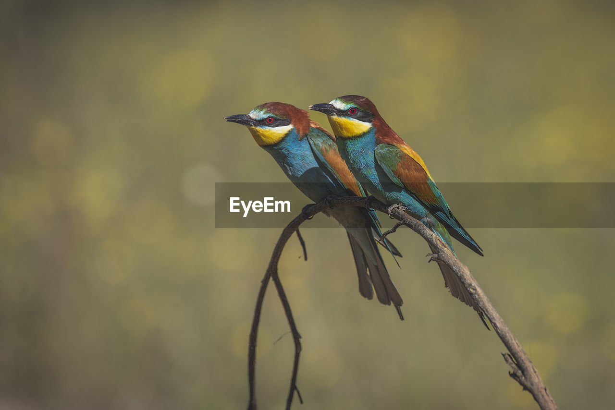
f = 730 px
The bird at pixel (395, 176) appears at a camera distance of 0.66 m.
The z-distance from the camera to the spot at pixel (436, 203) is 0.66 m.
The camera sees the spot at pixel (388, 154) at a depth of 0.66 m.
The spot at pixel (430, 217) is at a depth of 0.67 m.
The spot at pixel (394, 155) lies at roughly 0.66 m from the camera.
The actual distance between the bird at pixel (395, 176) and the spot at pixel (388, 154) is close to 0.02 m.
